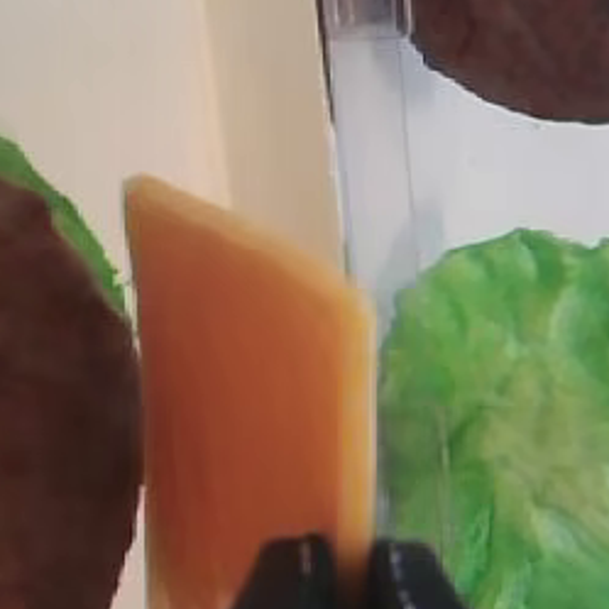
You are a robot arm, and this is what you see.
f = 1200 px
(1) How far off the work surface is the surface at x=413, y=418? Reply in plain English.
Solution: Its height is 1.6 centimeters.
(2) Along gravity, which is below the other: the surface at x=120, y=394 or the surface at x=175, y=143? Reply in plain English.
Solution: The surface at x=175, y=143 is lower.
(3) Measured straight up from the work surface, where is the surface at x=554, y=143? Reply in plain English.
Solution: Its height is 0.0 centimeters.
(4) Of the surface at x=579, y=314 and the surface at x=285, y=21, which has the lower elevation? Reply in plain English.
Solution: The surface at x=285, y=21 is lower.
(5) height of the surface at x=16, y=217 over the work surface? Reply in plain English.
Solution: Its height is 4.1 centimeters.
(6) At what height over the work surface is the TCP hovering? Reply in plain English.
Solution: I'd estimate 11.6 centimeters.
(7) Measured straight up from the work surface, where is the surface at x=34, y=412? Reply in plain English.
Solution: Its height is 4.2 centimeters.
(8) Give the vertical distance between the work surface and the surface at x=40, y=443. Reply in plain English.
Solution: Its height is 4.2 centimeters.
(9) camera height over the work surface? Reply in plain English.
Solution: It's 18.7 centimeters up.
